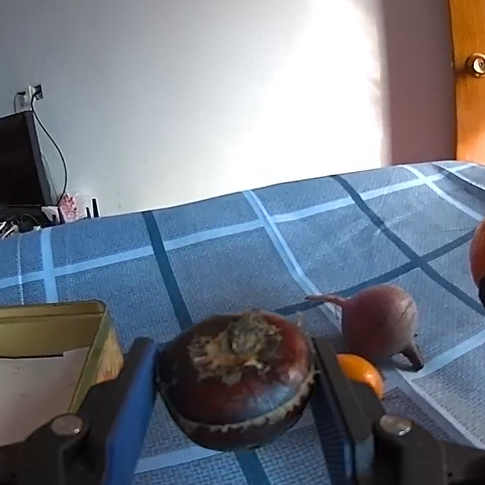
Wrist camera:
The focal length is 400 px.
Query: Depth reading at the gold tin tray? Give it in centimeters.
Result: about 26.9 cm
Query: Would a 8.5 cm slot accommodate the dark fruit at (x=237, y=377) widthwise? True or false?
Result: true
